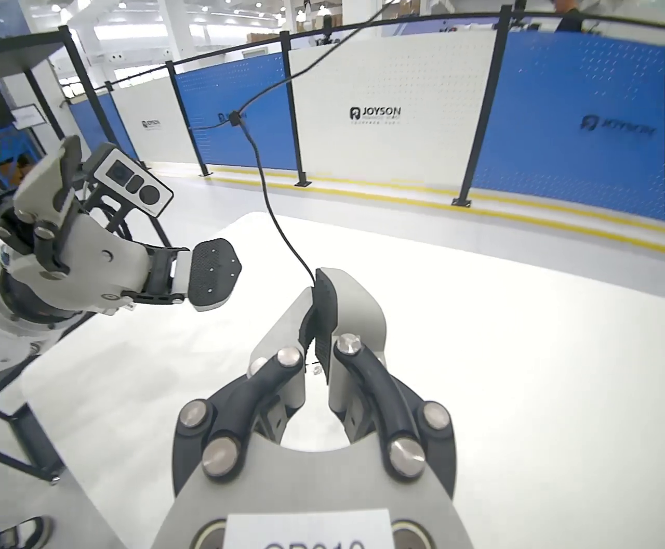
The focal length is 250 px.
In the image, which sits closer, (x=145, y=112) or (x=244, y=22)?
(x=145, y=112)

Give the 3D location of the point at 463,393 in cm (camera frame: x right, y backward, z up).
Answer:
(16.9, -28.9, -12.6)

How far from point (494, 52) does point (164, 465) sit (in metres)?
2.177

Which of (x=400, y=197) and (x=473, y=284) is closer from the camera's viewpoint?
(x=473, y=284)

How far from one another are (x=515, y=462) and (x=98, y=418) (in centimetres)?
47.0

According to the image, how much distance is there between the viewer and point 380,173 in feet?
6.705

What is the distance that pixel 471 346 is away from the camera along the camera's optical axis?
33.2cm

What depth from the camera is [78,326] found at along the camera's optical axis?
42.4cm

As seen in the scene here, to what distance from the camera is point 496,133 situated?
4.885 feet

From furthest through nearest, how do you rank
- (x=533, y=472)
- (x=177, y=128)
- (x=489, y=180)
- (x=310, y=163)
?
(x=177, y=128) → (x=310, y=163) → (x=489, y=180) → (x=533, y=472)

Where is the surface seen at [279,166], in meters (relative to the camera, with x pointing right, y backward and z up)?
(-0.414, -2.490, 1.206)

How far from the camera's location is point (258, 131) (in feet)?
7.728

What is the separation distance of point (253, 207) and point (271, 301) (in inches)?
75.73

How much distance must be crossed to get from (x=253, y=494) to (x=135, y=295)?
0.596 ft

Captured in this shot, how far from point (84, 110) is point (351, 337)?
4972 millimetres

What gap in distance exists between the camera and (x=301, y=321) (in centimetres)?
10.3

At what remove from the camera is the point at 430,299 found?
0.400 metres

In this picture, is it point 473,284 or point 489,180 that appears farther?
point 489,180

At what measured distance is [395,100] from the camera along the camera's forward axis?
1.641m

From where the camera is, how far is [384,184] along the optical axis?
82.11 inches

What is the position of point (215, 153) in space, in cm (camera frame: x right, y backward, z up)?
(-122.2, -284.1, 155.2)

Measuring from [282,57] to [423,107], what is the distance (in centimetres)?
124.0

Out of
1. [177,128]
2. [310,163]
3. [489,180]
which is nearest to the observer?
[489,180]
